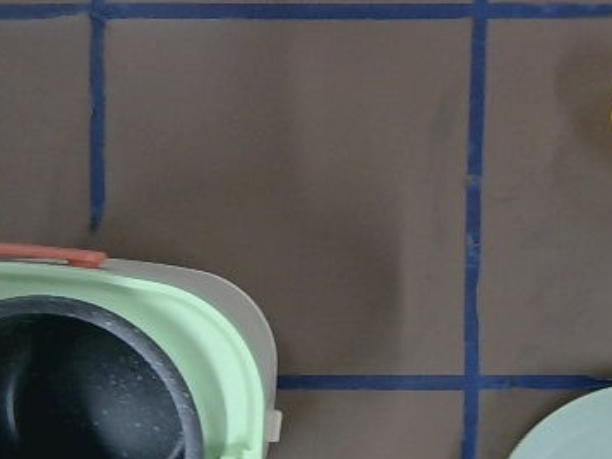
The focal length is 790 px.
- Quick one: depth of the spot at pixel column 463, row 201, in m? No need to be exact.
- 0.51 m
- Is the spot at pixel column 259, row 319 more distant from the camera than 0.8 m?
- no
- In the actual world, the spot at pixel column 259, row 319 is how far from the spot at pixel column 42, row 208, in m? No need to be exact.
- 0.17 m
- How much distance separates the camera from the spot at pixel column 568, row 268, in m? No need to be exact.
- 0.51 m
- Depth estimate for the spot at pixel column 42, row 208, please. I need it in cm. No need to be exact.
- 52 cm
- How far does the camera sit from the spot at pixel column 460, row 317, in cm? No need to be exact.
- 51 cm
